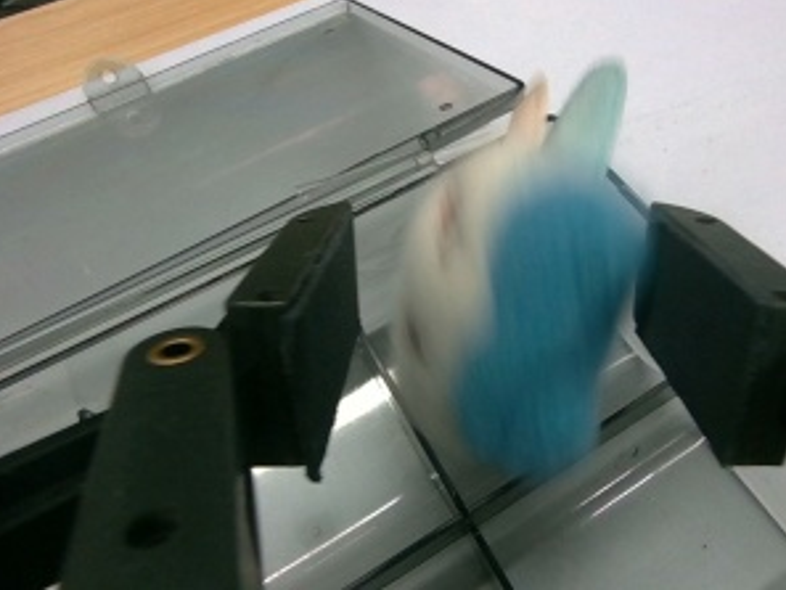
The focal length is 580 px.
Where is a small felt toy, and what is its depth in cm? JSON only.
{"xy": [525, 239], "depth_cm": 10.3}
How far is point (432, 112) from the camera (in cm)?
20.0
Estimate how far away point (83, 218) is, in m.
0.181
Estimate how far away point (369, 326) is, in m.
0.155
